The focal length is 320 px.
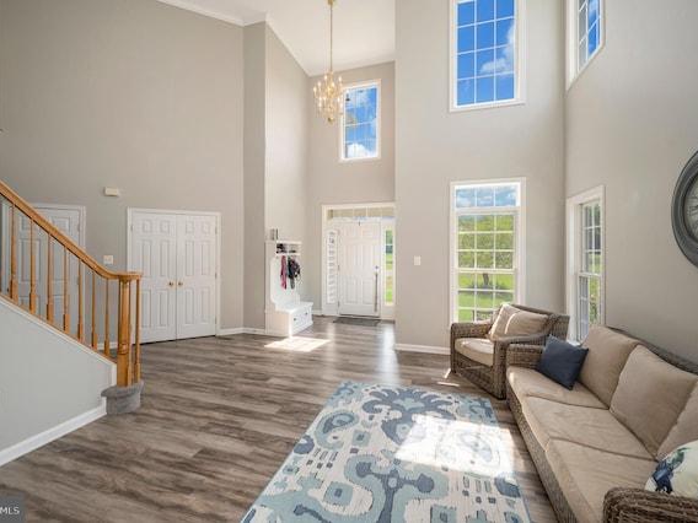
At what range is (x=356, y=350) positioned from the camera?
463cm

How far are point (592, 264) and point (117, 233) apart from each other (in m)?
6.26

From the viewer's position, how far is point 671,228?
2.25 m

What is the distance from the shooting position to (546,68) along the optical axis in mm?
4191

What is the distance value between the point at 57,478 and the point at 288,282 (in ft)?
14.1

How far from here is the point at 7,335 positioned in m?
2.05

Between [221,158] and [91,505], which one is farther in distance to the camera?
[221,158]

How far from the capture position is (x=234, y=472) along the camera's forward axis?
79.7 inches

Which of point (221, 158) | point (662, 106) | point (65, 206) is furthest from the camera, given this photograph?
point (221, 158)

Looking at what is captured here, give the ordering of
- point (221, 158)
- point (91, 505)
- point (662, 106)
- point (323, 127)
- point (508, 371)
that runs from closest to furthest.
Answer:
1. point (91, 505)
2. point (662, 106)
3. point (508, 371)
4. point (221, 158)
5. point (323, 127)

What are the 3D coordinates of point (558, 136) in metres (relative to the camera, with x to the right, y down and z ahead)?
(2.64, -1.58, 4.16)

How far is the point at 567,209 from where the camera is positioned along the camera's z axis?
404cm

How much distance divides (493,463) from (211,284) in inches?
185

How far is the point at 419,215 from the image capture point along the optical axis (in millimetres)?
4563

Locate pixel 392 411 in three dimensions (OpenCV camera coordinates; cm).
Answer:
(38, 133, 282)

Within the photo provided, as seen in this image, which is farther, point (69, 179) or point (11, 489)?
point (69, 179)

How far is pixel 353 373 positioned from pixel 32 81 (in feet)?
18.4

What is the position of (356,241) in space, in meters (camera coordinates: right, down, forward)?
(0.15, -0.44, 6.98)

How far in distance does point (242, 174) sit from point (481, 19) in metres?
4.25

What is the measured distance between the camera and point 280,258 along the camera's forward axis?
5745 millimetres

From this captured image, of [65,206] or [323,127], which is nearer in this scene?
[65,206]

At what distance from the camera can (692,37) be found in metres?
2.06

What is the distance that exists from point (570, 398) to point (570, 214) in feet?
8.17
